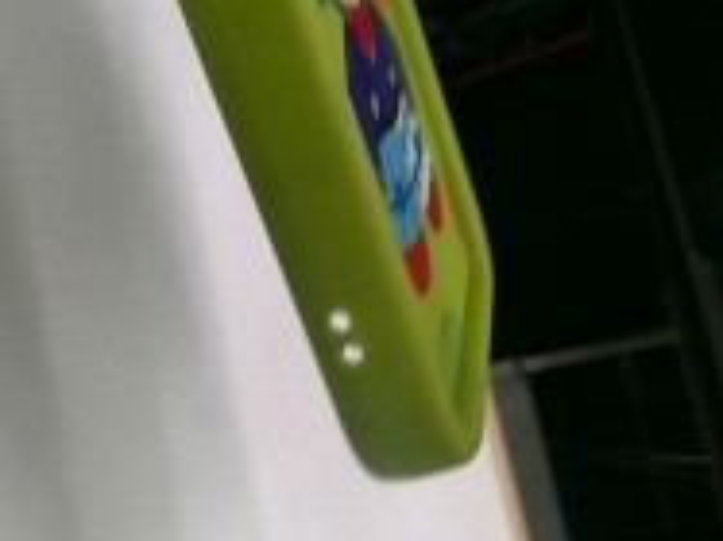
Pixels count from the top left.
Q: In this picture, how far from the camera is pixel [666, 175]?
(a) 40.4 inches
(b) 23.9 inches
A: (a)
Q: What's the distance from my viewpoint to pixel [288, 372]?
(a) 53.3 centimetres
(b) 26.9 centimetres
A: (b)
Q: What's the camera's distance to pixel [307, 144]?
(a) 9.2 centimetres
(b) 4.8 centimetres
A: (a)
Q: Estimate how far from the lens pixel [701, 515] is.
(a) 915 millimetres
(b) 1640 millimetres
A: (b)
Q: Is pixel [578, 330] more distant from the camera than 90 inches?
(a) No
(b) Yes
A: (a)
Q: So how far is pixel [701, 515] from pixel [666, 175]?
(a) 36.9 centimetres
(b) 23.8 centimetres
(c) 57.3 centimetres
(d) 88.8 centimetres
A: (d)
